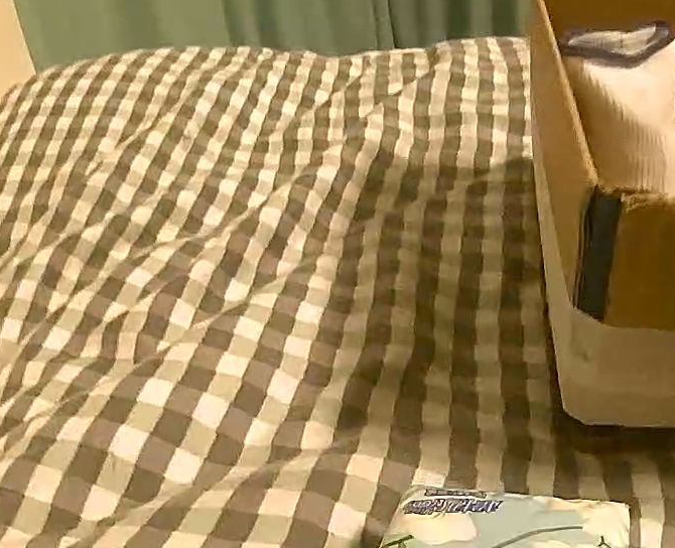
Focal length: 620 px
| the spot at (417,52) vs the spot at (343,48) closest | spot at (417,52) |
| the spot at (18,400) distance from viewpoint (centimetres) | 21.3 |
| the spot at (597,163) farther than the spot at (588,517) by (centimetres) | 10.9 |
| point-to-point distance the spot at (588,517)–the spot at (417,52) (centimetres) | 38.8 |
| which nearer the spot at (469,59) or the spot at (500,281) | spot at (500,281) |
